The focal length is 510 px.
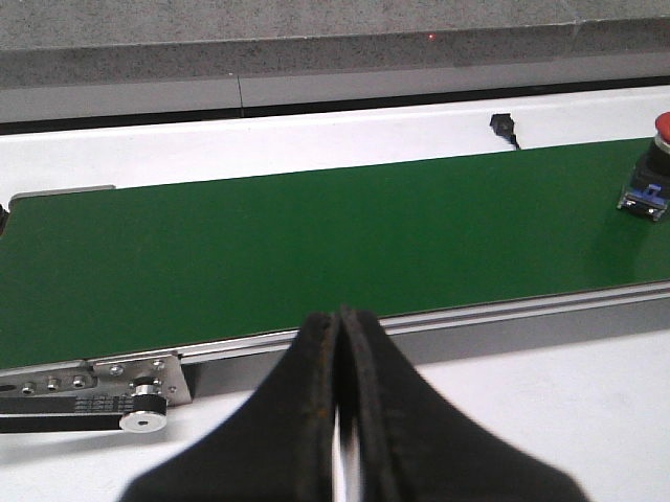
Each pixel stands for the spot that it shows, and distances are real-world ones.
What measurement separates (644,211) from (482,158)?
127 mm

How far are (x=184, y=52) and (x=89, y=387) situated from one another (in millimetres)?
339

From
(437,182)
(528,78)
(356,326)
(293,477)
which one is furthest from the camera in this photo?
(528,78)

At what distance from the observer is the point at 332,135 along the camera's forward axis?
0.57m

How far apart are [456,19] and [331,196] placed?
11.15 inches

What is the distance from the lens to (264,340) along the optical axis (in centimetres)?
32.4

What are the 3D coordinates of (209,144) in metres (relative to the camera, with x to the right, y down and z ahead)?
(-0.135, -0.089, 0.552)

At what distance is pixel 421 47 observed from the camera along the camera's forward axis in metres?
0.55

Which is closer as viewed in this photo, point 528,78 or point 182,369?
point 182,369

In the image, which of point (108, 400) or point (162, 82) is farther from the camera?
point (162, 82)

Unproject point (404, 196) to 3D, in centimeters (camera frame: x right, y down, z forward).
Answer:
(5.4, -2.5, 40.5)

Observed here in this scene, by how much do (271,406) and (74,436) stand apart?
338 mm

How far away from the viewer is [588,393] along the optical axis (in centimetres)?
37.2

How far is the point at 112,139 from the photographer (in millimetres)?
554

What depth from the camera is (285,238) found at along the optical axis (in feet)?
1.23

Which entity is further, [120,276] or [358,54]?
[358,54]

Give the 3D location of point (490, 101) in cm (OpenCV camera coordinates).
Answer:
(18.5, -15.1, 61.9)

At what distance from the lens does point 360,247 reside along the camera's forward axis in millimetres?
370

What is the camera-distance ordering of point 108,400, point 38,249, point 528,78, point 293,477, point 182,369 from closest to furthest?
point 293,477
point 108,400
point 182,369
point 38,249
point 528,78

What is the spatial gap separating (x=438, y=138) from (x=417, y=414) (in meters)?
0.53

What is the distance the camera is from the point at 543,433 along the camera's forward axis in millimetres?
352

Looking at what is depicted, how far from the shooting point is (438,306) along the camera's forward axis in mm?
337

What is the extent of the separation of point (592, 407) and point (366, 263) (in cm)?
18.9
